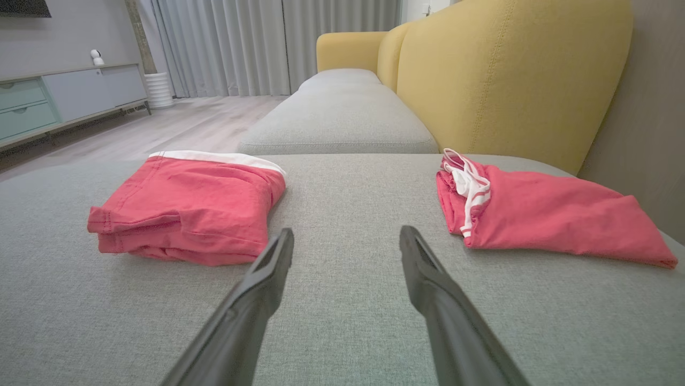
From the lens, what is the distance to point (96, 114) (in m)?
2.132

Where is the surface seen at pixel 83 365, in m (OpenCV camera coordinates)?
(-0.178, 0.104, 0.171)

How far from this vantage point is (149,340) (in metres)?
0.184

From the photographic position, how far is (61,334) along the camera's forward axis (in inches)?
7.36

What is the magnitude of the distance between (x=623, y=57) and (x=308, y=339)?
78.0cm

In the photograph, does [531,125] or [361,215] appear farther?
[531,125]

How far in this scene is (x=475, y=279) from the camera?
22.1 centimetres

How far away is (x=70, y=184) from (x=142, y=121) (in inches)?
107.33

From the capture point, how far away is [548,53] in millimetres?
499

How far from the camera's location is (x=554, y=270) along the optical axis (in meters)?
0.228

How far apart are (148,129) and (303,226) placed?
2.666 m

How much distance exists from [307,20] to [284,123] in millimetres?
3267

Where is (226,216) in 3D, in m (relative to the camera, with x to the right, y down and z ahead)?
(-0.096, 0.001, 0.217)

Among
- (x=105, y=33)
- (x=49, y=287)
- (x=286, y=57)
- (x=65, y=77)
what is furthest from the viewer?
(x=286, y=57)

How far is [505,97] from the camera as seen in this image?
1.807ft

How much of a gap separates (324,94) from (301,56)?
281.9 cm

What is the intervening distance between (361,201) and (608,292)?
0.239 m

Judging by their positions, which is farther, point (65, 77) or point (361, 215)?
point (65, 77)

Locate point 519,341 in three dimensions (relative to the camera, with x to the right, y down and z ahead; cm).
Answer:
(12.3, 8.8, 18.0)

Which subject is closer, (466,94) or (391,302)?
(391,302)

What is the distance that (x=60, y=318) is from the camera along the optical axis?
196 millimetres

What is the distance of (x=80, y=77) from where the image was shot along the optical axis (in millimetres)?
1959

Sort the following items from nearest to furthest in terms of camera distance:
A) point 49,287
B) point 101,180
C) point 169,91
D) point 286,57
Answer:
point 49,287 → point 101,180 → point 169,91 → point 286,57
